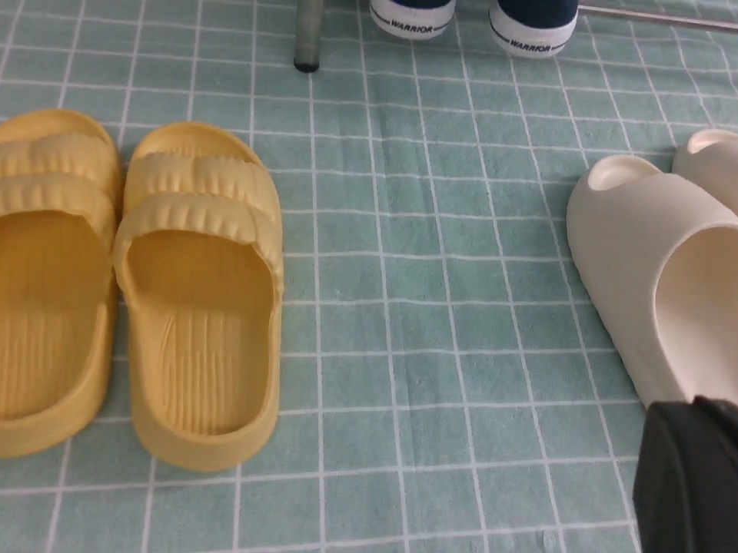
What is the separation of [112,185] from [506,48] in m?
0.309

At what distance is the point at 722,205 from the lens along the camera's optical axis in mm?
473

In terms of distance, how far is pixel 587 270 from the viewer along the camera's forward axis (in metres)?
0.511

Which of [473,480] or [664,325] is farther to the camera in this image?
[664,325]

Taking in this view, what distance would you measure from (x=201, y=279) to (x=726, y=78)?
55.8cm

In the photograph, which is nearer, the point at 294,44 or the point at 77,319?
the point at 77,319

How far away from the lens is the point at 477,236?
0.534 m

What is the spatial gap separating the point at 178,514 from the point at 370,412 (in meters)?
0.125

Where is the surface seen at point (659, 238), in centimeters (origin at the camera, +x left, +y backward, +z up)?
(-19.6, -45.7, 2.6)

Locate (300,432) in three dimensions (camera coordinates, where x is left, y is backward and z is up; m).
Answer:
(0.042, -0.430, -0.096)

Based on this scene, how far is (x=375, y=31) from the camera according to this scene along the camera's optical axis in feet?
2.147

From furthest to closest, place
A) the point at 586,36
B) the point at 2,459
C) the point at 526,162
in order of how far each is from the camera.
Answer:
the point at 586,36, the point at 526,162, the point at 2,459

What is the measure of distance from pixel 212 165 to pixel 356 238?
4.48 inches

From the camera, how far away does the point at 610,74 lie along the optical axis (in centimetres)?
66.5

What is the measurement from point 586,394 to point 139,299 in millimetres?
300

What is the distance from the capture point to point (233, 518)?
397 mm

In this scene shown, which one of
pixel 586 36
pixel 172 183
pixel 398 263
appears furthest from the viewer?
pixel 586 36

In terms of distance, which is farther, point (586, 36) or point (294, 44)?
point (586, 36)

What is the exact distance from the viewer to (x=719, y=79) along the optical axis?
0.685 m

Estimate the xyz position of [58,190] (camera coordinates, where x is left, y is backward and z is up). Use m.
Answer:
(0.183, -0.430, 0.051)

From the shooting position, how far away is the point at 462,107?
2.013 ft

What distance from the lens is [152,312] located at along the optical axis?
44.8 centimetres

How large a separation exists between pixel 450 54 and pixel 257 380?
0.379 meters
